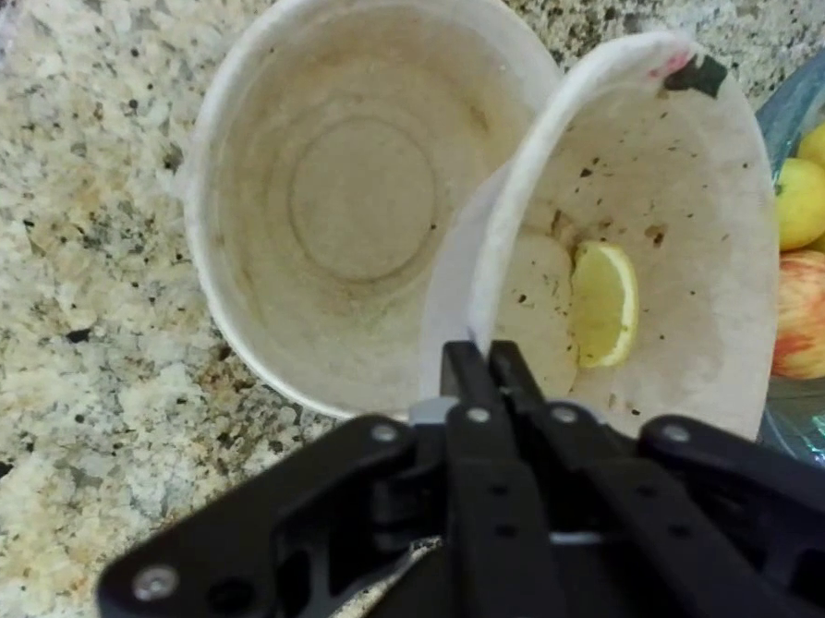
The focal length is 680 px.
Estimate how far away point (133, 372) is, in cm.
33.9
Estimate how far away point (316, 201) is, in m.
0.333
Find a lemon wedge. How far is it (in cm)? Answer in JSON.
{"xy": [606, 305], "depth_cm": 23.8}
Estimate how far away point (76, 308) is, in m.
0.321
